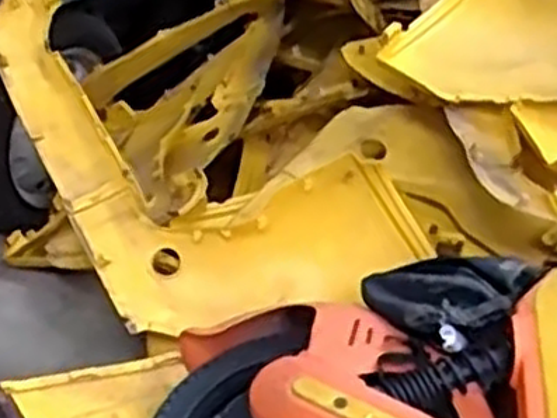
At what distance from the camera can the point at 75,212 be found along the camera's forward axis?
4.382 feet

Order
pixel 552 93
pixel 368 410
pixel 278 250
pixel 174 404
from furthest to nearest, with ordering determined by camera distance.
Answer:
pixel 552 93 → pixel 278 250 → pixel 174 404 → pixel 368 410

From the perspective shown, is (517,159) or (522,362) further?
(517,159)

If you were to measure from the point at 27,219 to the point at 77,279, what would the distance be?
0.282 m

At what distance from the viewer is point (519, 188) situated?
4.564 ft

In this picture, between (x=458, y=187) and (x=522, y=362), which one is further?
(x=458, y=187)

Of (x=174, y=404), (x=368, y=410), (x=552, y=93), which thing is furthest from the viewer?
(x=552, y=93)

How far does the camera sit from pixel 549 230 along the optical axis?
4.717 ft

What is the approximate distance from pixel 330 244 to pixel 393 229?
0.096 meters

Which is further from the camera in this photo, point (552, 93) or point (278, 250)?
point (552, 93)

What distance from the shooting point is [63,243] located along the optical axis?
5.462 feet

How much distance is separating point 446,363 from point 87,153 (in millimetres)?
634

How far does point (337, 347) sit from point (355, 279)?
20.3 centimetres

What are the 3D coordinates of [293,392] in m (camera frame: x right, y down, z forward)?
(0.016, 0.206, 1.069)

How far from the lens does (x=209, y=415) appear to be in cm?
117.2

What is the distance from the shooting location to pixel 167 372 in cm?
128.1

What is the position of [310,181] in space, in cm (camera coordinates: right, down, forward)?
(4.5, -3.9, 135.4)

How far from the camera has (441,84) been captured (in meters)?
1.450

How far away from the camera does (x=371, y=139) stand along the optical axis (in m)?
1.558

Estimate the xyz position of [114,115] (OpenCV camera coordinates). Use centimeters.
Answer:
(-33.3, -19.0, 188.0)

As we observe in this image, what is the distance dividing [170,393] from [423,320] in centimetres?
34.4

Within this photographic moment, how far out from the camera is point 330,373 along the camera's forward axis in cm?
108.7

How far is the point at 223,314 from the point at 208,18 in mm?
641
